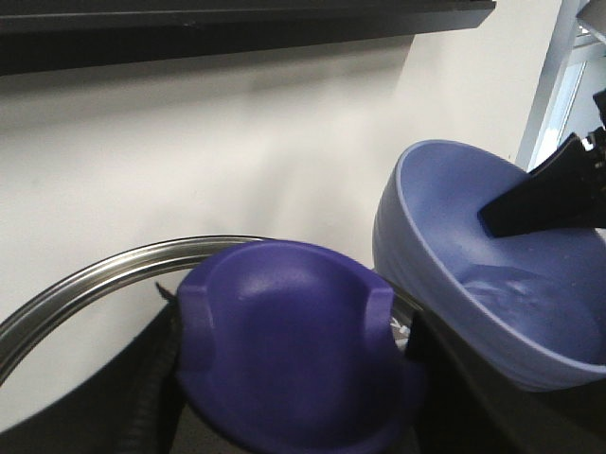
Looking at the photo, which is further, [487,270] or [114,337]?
[114,337]

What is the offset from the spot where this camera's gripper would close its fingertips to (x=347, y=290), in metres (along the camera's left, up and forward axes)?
(-0.012, 0.012, 0.004)

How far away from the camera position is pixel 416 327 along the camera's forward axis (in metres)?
0.101

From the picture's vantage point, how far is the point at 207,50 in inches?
9.39

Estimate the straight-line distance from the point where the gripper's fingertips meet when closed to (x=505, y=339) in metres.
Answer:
0.108

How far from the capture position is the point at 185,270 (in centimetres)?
19.5

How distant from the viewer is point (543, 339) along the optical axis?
26.8 centimetres

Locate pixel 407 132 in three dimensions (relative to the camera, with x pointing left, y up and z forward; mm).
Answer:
(-118, 85, 529)

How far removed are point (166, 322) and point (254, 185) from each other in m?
0.300

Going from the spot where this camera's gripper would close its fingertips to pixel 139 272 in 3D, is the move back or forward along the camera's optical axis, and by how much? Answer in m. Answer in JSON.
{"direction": "forward", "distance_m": 0.064}

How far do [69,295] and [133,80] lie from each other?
0.523 ft

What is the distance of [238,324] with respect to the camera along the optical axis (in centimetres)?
10.1

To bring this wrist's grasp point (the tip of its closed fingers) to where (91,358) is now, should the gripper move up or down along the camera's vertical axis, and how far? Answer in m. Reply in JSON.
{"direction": "down", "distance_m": 0.074}

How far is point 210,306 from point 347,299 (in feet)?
0.116

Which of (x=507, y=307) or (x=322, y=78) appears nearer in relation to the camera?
(x=507, y=307)

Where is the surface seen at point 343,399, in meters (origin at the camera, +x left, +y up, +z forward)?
(-0.008, -0.039, 0.095)

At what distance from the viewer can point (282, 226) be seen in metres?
0.436

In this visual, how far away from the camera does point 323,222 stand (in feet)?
1.575

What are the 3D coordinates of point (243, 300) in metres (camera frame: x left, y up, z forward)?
(0.014, -0.022, 0.112)

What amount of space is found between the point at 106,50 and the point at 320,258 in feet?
0.465

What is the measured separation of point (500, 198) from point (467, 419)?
0.271 m

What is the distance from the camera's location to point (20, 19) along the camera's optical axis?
0.172 m

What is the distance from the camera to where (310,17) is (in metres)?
0.274

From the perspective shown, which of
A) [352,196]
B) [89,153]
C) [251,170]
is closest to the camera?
[89,153]

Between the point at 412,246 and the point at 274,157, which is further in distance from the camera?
the point at 274,157

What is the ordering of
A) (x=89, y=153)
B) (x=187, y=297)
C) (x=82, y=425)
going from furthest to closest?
(x=89, y=153)
(x=187, y=297)
(x=82, y=425)

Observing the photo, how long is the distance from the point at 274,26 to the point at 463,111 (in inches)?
16.35
